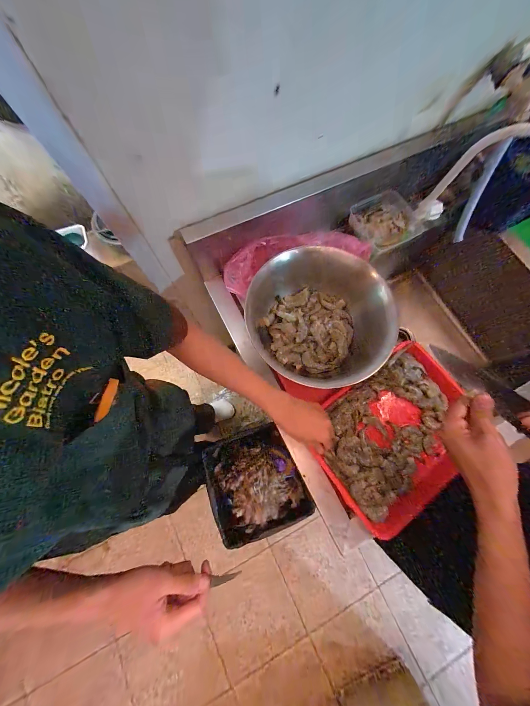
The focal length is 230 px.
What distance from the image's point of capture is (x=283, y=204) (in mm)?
534

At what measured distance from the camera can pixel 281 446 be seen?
864 millimetres

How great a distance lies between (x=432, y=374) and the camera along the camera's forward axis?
547mm

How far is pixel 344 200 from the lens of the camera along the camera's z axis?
583 millimetres

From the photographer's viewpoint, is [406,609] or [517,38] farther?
[406,609]

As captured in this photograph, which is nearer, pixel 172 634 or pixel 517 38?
pixel 517 38

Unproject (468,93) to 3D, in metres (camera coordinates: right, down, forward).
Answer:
(0.476, -0.607, 0.543)

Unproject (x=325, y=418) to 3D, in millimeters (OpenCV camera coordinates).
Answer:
(113, 123, 437)

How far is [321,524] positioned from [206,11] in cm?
160.2

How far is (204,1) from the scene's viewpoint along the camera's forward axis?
15.9cm

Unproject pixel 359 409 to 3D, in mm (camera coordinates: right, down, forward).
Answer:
(219, 131, 538)

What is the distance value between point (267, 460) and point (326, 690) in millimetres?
1263

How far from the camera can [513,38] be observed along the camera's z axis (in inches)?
18.12

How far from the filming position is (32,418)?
19.7 cm

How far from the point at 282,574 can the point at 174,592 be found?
49.05 inches

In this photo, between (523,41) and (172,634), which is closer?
(523,41)

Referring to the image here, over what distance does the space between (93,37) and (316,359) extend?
52.9 cm

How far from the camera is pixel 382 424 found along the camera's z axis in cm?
53.2

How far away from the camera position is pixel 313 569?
1.196 m

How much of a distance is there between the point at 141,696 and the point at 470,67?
95.53 inches

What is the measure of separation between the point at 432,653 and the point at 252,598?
89.2cm
